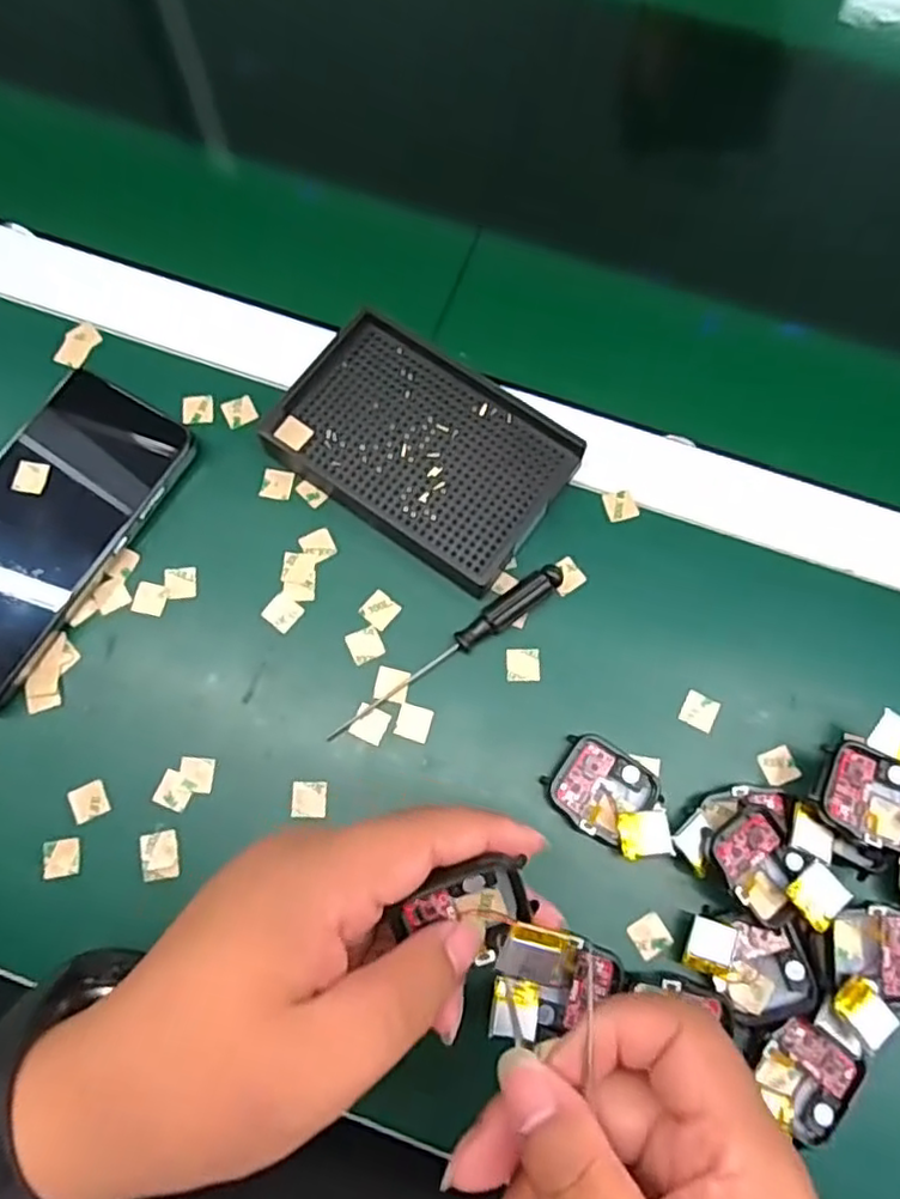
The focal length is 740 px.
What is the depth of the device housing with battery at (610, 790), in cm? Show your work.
Edge pixels: (565, 752), (660, 808)
Physical size parallel to the image plane ≈ 4.9 cm
Apparent size = √((660 − 565)² + (808 − 752)²) = 110 px
Distance from the camera = focal length × physical size ÷ apparent size = 740 × 4.9 ÷ 110 = 33.0 cm
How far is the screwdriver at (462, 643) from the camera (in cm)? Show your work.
Edge pixels: (329, 741), (561, 568)
Physical size parallel to the image plane ≈ 13.6 cm
Apparent size = √((561 − 329)² + (741 − 568)²) = 289 px
Distance from the camera = focal length × physical size ÷ apparent size = 740 × 13.6 ÷ 289 = 34.8 cm
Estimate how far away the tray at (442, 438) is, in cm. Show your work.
Edge pixels: (310, 365), (540, 521)
Physical size parallel to the image plane ≈ 13.9 cm
Apparent size = √((540 − 310)² + (521 − 365)²) = 278 px
Distance from the camera = focal length × physical size ÷ apparent size = 740 × 13.9 ÷ 278 = 37.0 cm
